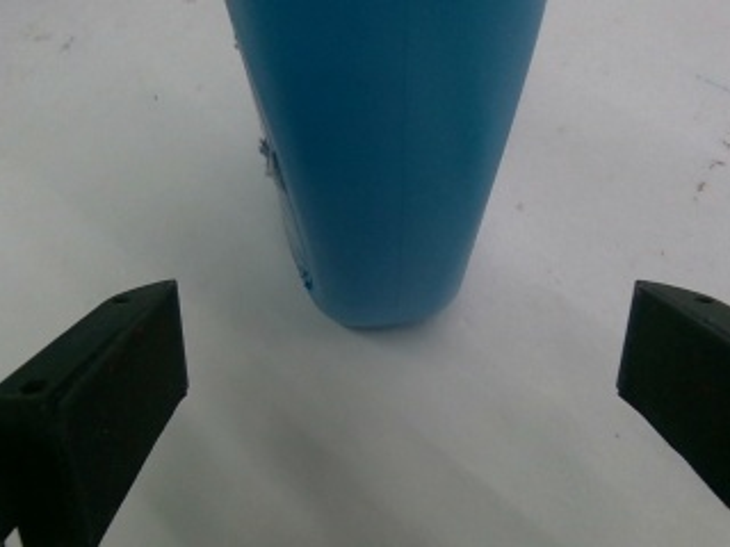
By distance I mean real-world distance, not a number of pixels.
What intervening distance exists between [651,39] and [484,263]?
117 millimetres

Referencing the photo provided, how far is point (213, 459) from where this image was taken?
0.126 m

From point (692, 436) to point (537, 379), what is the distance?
0.173 ft

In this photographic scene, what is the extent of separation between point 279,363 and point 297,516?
0.039m

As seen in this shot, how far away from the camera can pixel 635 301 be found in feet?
0.300

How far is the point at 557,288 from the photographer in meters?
0.144

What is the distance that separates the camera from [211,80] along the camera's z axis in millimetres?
183

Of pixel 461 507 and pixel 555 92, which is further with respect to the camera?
pixel 555 92

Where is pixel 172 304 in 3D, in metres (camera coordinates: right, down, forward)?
(-0.036, 0.006, 0.091)

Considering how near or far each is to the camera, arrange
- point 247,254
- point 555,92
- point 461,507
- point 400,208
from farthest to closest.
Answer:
point 555,92, point 247,254, point 461,507, point 400,208

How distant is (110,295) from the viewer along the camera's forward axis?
147 millimetres

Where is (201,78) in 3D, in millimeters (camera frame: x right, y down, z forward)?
(-61, -73, 184)

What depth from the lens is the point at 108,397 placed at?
69 millimetres

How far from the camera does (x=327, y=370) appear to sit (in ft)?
0.443

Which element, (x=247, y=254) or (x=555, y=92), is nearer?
(x=247, y=254)

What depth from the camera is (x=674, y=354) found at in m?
0.083

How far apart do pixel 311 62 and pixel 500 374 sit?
99 mm

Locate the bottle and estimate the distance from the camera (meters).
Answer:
[386, 149], 0.074 meters
